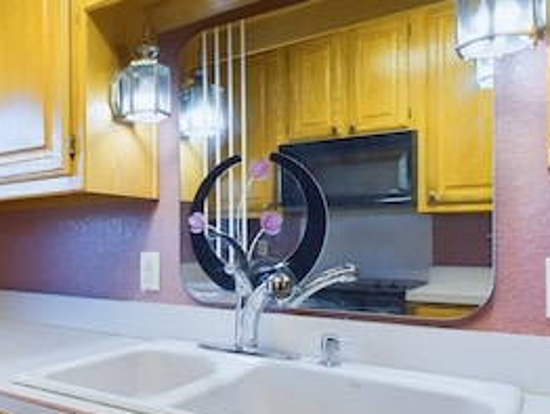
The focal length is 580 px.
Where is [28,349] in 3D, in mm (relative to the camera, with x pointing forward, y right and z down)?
(1404, -638, 371)

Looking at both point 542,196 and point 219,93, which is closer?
point 542,196

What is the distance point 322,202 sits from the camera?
144cm

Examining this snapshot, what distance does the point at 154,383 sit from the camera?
1.40m

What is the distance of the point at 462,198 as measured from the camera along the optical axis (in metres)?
1.31

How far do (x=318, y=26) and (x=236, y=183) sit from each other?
43 centimetres

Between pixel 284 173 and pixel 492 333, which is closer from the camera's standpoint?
pixel 492 333

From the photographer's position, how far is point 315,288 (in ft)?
4.38

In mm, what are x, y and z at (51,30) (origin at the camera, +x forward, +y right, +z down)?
(1372, -563, -446)

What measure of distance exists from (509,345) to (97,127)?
0.98 meters

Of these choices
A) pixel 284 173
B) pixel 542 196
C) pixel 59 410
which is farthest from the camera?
pixel 284 173

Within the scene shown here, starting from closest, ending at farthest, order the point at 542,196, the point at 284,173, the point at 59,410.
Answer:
the point at 59,410 → the point at 542,196 → the point at 284,173

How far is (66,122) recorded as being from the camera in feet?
4.46

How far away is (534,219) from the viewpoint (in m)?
1.23

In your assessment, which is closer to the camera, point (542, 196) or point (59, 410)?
point (59, 410)

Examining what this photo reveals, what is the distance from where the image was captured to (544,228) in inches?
48.2

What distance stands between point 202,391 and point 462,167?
689 mm

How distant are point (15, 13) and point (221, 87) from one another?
0.59 m

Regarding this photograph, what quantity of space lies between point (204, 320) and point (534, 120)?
84 centimetres

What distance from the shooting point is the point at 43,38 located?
1.39 m

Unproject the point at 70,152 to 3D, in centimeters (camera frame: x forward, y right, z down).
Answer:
(136, -51, -14)

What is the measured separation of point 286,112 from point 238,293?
18.1 inches

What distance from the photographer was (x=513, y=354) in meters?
1.23
